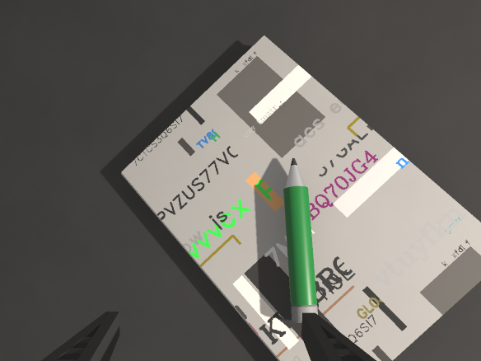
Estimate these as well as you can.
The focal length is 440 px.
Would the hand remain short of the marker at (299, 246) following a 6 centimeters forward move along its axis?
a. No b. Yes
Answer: b
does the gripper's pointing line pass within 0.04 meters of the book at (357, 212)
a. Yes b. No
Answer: b
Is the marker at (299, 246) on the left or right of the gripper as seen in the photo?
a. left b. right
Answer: b
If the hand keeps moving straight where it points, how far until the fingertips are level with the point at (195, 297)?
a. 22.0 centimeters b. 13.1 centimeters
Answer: b
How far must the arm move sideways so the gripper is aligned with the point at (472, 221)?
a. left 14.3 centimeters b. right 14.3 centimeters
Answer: b
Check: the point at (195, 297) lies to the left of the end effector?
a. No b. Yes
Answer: b
